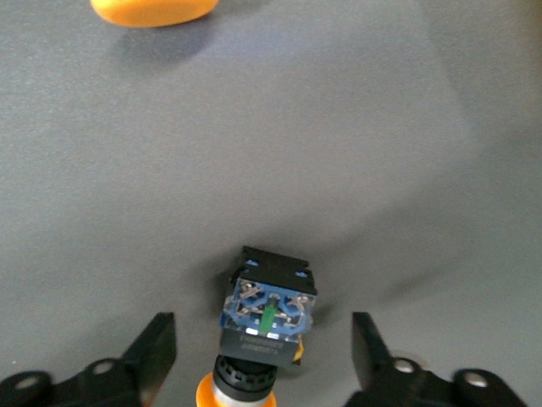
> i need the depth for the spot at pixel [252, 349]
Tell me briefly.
Maybe 0.148 metres.
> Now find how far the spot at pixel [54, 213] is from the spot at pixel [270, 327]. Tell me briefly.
Around 0.105 metres, point to point.
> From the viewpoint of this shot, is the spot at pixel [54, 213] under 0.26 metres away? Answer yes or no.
Yes.
